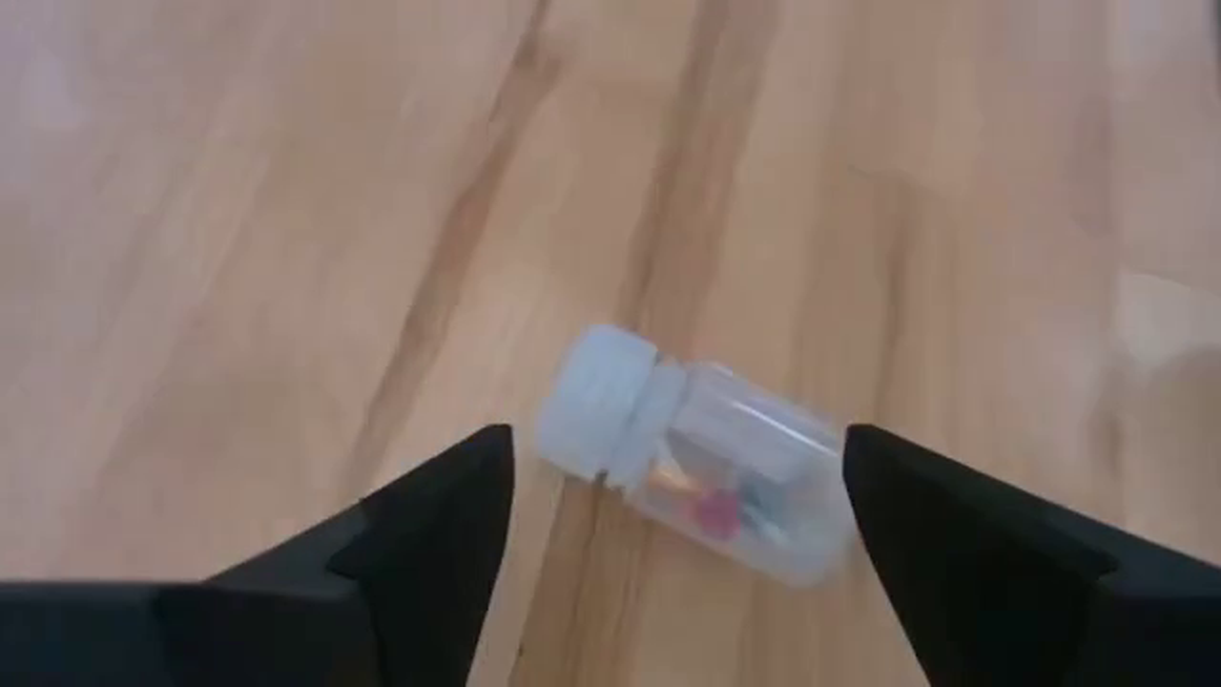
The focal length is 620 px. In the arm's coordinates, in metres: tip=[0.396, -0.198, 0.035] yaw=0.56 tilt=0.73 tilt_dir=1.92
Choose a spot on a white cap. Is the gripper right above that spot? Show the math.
White cap: pixel (600, 397)
Going straight down, the gripper lands at: (639, 483)
Offset right in the image ≈ -0.009 m
Offset up in the image ≈ 0.018 m
Image right, in the arm's axes = (cos(yaw), sin(yaw)) = (cos(0.56), sin(0.56)) = (0.847, 0.531)
Image up, in the arm's axes = (-sin(yaw), cos(yaw)) = (-0.531, 0.847)
Move = offset right × image right + offset up × image up = -0.009 × (0.847, 0.531) + 0.018 × (-0.531, 0.847) = (-0.017, 0.010) m
Goal = tip + move = (0.396, -0.198) + (-0.017, 0.010) = (0.379, -0.188) m
Distance to move = √((-0.017)² + 0.010²) = 0.01972 m
Lined up (within 0.02 m)? 0.01972 < 0.02, so yes
